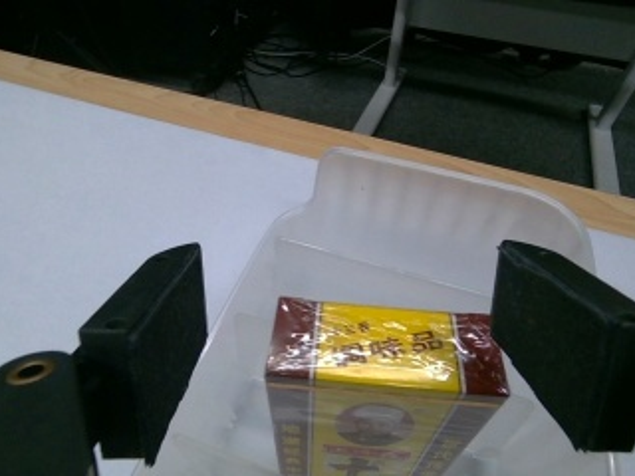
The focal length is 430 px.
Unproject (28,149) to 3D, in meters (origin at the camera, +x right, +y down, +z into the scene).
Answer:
(-0.239, -0.073, 0.351)

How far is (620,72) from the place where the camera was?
72.48 inches

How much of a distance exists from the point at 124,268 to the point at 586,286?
0.269 m

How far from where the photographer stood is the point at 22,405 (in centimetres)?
5.4

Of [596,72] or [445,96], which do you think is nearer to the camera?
[445,96]

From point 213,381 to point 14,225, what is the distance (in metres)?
0.211

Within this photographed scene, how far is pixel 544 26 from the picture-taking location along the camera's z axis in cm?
137.7

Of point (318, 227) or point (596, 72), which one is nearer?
point (318, 227)

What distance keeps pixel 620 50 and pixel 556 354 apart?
169.1cm

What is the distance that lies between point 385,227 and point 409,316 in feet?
0.419

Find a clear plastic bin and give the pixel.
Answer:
(449, 209)

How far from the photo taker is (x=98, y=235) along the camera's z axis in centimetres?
29.7

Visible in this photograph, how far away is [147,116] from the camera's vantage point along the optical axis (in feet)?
1.371

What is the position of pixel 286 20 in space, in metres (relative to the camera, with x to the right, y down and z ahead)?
(-0.139, -0.984, 1.944)

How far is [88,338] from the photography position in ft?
0.207

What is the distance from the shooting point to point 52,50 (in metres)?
1.296

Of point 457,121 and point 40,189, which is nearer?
point 40,189

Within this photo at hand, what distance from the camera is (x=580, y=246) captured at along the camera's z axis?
189mm
